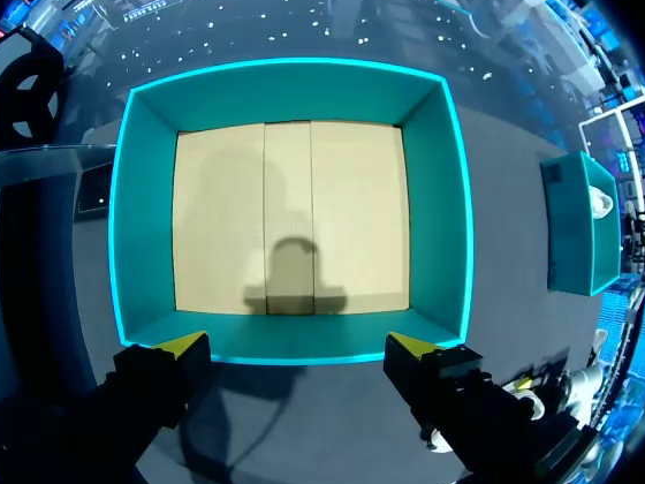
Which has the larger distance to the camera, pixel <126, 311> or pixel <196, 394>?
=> pixel <196, 394>
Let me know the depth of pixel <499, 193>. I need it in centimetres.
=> 37.1 cm
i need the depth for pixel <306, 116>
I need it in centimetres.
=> 32.0 cm
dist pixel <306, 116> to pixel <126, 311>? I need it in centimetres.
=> 34.3 cm
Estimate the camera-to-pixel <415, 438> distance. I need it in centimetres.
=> 35.3 cm
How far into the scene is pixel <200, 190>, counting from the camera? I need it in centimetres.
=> 31.8 cm
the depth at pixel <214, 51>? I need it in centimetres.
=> 31.9 cm
